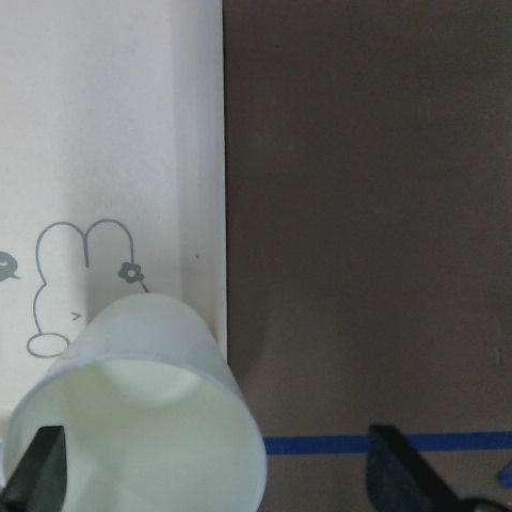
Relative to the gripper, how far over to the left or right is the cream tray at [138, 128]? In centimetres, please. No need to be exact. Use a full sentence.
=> In the left-right direction, the cream tray is displaced from the claw by 3 centimeters to the left.
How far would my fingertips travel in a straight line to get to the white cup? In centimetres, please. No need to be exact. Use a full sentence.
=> From the end effector fingertips to the white cup it is 8 centimeters.
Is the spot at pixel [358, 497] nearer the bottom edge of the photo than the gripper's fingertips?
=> Yes.
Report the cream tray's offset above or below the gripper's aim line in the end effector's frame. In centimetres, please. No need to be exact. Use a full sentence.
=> Looking through the wrist camera, the vertical separation between the gripper's forward line and the cream tray is 10 centimeters up.
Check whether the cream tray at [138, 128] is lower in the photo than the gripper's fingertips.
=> No.
